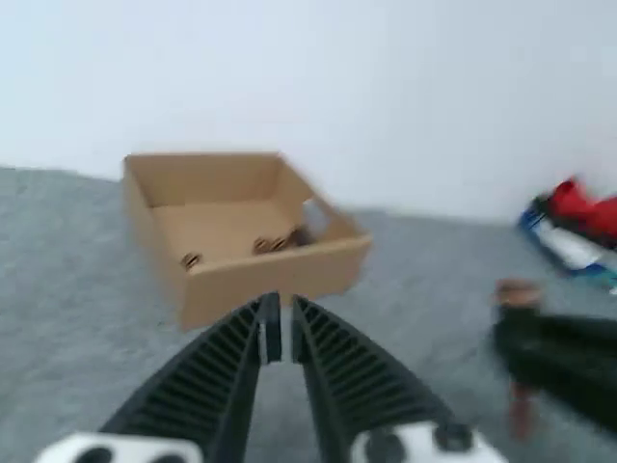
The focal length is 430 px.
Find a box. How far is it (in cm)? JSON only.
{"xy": [206, 204], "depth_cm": 51.9}
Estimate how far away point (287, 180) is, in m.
0.540
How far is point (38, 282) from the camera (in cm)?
35.9
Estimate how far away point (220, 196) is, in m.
0.529
